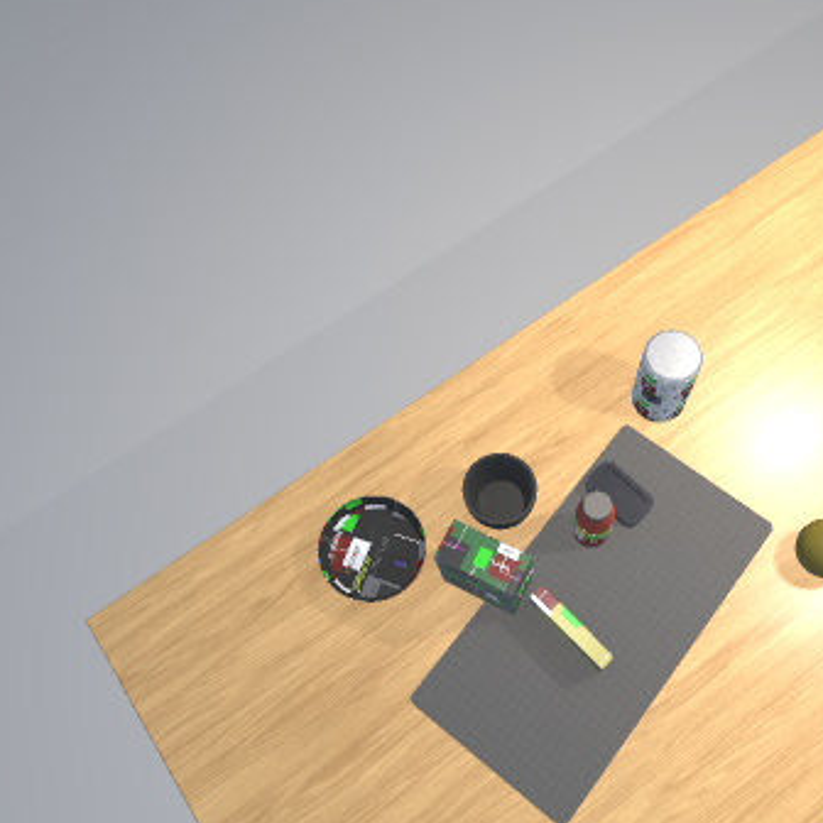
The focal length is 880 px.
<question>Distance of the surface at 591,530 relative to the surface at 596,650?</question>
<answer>Roughly 127 mm.</answer>
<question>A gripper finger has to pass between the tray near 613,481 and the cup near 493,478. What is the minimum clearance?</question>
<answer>Roughly 64 mm.</answer>
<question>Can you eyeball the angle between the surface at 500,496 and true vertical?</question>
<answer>Roughly 88 degrees.</answer>
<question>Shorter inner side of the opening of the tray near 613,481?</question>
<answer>Roughly 32 mm.</answer>
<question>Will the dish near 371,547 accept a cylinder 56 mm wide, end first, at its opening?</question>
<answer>Yes.</answer>
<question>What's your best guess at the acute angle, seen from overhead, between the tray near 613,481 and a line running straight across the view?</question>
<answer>Roughly 46 degrees.</answer>
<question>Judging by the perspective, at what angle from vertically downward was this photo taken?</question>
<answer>Roughly 24 degrees.</answer>
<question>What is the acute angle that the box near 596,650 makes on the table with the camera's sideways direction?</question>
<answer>Roughly 47 degrees.</answer>
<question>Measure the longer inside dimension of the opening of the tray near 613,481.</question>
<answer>Roughly 64 mm.</answer>
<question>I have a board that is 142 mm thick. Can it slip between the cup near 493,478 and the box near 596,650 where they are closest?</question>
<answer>No.</answer>
